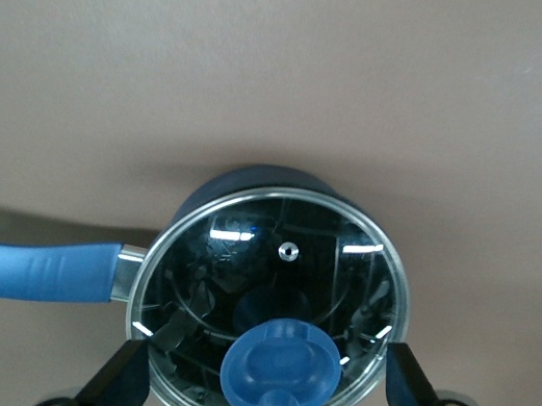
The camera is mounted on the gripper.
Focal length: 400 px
Which has the larger distance to the camera, the surface at [258, 221] or the surface at [516, 103]?
The surface at [516, 103] is further.
Measure the straight-line distance from the surface at [177, 117] to the surface at [490, 338]. Round it.
They're about 35 cm apart.
The surface at [462, 178]: more than 40 cm from the lens or not? (yes/no)
No.
depth of the surface at [177, 117]
Round it.
Close to 29 cm.
Which one is less deep in the scene, the surface at [81, 99] or the surface at [490, 338]?
the surface at [81, 99]
Measure how far the surface at [516, 103] and the surface at [523, 257] are from each other. Round it.
I'd say 14 cm.
Say the depth of the surface at [523, 257]. Round it.
Maybe 35 cm.
distance the surface at [462, 178] and the surface at [81, 99]
Round it.
Close to 30 cm.
